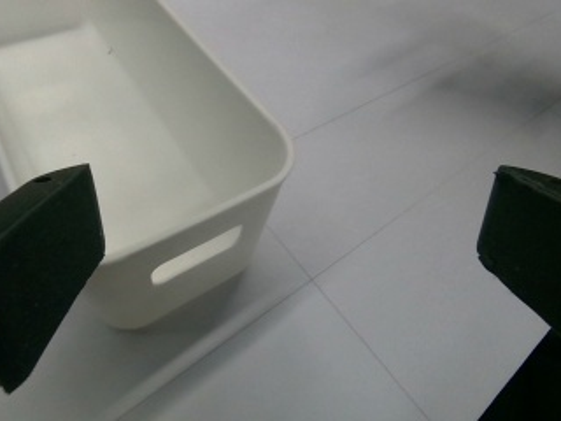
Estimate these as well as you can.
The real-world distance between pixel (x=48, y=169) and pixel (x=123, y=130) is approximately 5.4 centimeters.
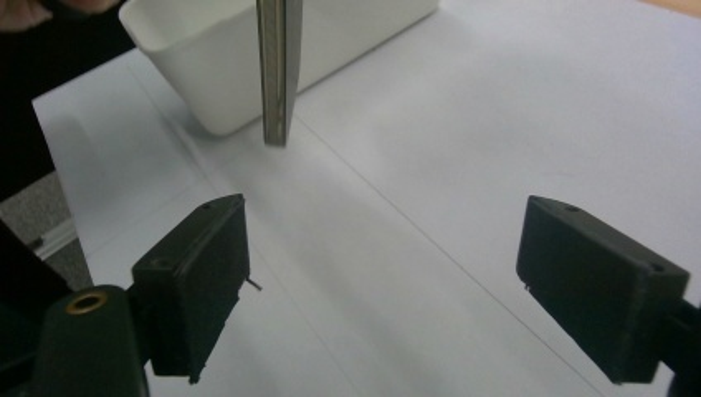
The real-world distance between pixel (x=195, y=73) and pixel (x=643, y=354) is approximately 28.1 centimeters.
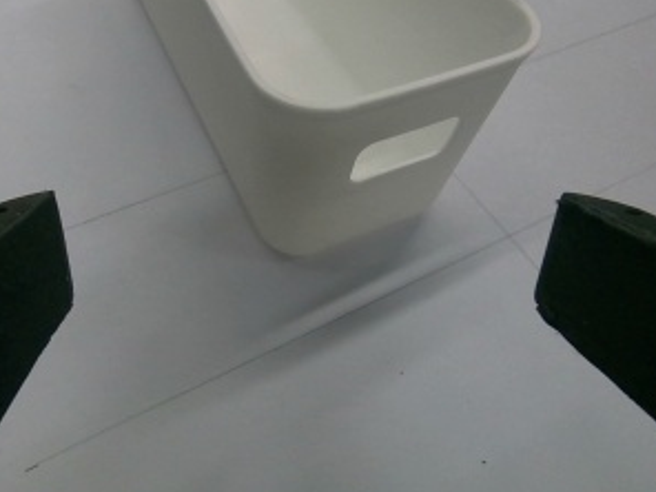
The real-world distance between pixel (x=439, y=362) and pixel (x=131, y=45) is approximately 24.7 centimeters.
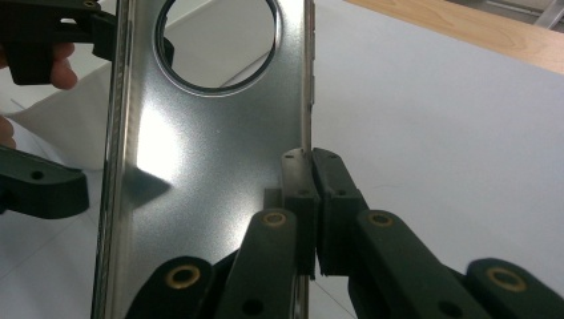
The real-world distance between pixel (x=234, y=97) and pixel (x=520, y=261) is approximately 21.8 centimeters.
